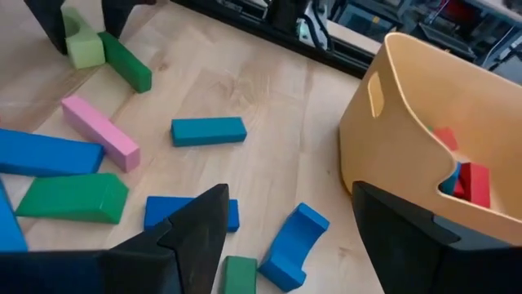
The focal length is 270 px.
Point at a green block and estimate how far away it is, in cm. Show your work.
Position in the image: (86, 197)
Edge pixels: (70, 219), (74, 176)
Span in the image = √((74 − 70)² + (219 − 176)²) = 43 px
Actual span ≈ 3.0 cm
Distance = focal length × actual span ÷ span in the image = 270 × 3.0 ÷ 43 = 18.8 cm
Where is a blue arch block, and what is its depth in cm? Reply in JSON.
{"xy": [305, 225], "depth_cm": 22.0}
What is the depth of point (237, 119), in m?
0.279
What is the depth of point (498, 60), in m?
2.882
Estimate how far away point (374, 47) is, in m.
0.554
